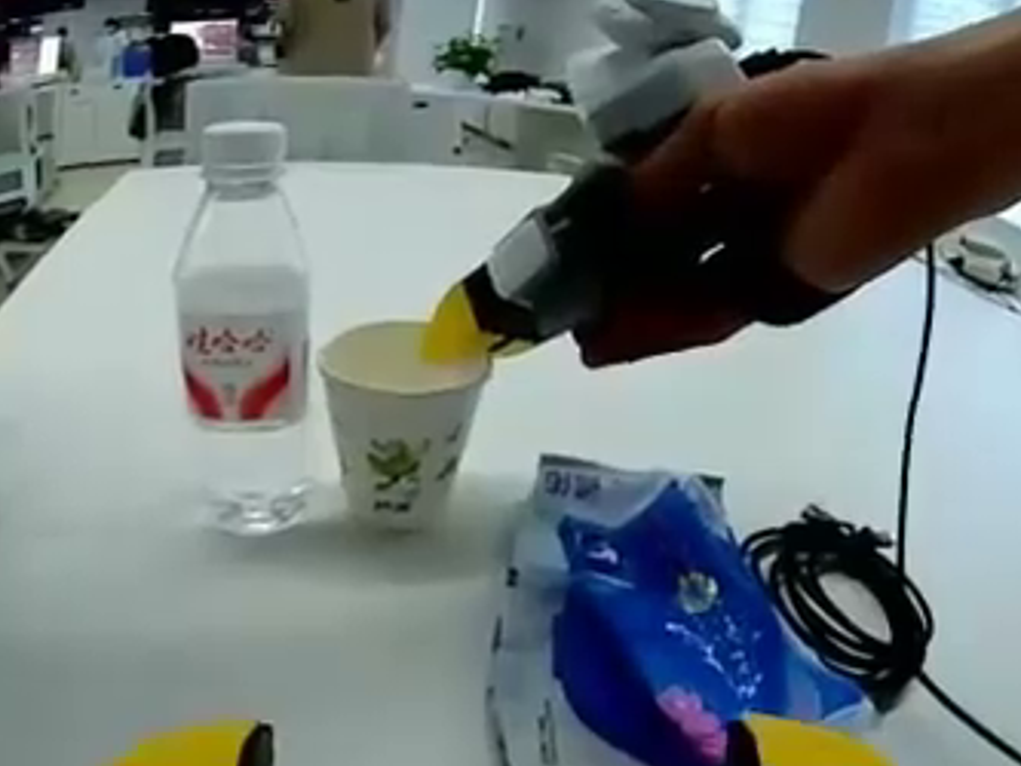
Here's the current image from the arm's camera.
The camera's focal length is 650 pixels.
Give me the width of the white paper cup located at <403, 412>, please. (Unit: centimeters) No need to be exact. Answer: ~6 cm
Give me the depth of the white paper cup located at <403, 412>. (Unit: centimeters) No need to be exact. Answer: ~26 cm
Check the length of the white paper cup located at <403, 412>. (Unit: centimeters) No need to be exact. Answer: ~9 cm
